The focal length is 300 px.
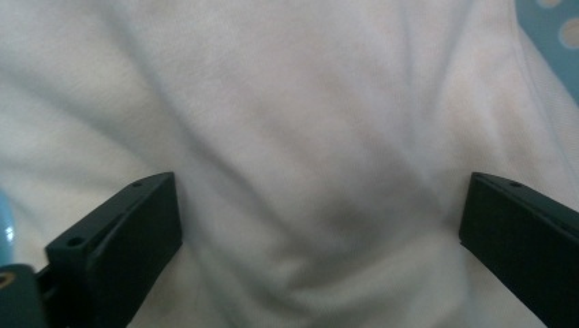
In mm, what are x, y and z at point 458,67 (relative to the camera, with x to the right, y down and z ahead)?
(49, -28, 86)

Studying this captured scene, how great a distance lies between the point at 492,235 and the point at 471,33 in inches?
2.24

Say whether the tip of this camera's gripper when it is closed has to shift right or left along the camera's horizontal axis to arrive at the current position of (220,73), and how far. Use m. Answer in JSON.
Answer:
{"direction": "left", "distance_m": 0.025}

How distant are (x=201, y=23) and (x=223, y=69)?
11mm

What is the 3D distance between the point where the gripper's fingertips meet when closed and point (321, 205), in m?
0.039

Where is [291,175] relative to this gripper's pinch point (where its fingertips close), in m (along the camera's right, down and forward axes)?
(-0.009, -0.005, -0.042)

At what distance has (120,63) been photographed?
72mm

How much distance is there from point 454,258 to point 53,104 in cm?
12.3

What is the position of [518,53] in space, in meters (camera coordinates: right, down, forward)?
(0.069, -0.033, 0.088)

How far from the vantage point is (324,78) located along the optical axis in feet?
0.229

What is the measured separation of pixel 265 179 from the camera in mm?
70

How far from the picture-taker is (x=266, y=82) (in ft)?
0.223

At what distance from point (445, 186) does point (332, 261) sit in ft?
0.133

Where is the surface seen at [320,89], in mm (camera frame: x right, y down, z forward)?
(7, -18, 70)

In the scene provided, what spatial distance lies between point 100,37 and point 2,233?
74 mm

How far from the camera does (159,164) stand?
74 millimetres

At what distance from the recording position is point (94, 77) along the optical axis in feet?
0.242

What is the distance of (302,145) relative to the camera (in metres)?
0.071

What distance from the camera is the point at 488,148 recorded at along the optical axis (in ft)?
0.287

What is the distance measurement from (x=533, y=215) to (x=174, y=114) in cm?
8.4

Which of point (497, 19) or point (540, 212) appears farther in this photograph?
point (497, 19)

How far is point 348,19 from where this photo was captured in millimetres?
71

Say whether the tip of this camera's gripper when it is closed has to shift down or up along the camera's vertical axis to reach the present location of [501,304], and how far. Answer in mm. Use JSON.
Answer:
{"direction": "down", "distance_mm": 32}
